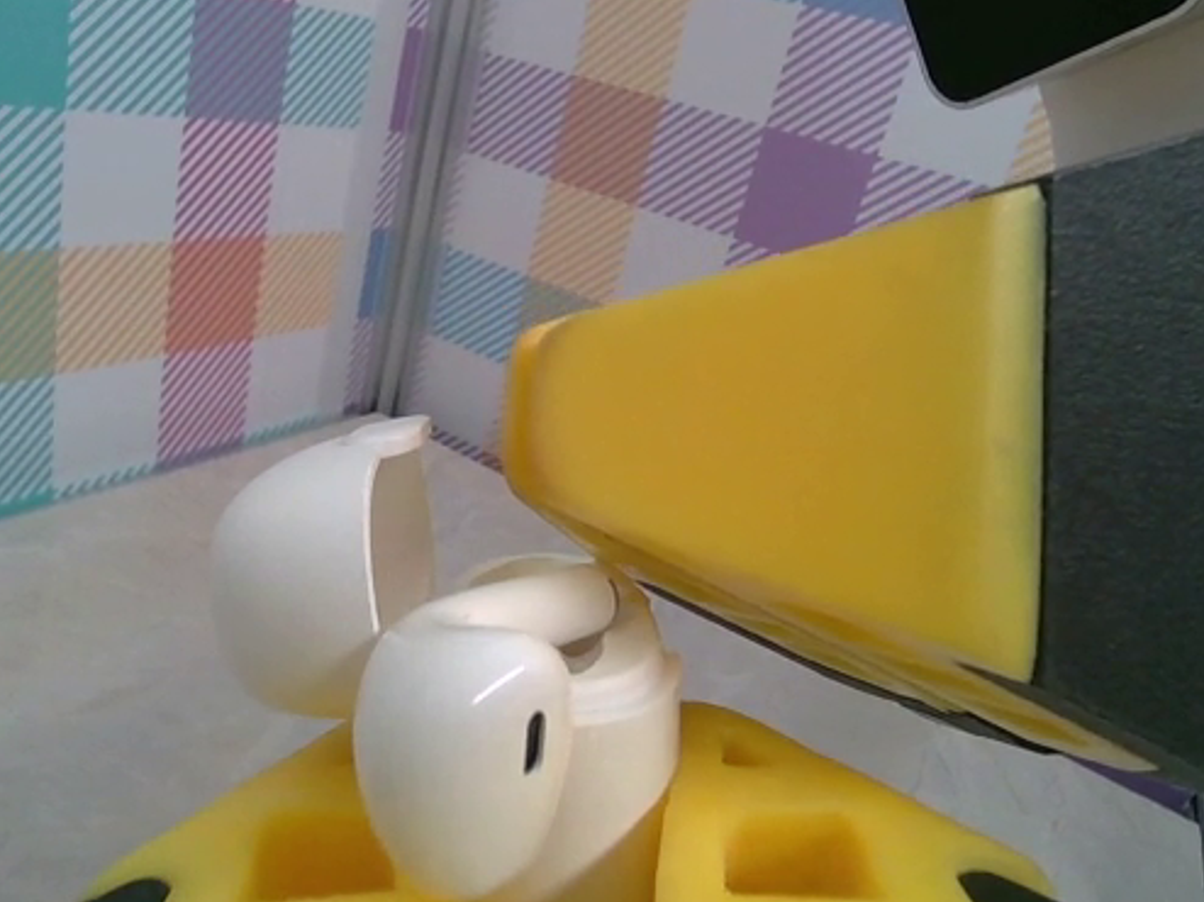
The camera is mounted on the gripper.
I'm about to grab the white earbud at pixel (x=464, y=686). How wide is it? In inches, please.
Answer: 0.6 inches
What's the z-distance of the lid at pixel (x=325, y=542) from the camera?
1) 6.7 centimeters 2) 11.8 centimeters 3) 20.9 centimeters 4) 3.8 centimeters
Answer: 1
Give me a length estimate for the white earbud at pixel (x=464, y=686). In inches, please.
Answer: 0.9 inches
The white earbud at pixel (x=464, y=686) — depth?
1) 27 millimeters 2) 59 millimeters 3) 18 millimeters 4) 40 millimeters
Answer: 2
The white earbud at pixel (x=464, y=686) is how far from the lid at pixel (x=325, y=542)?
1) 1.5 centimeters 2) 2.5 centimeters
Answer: 1
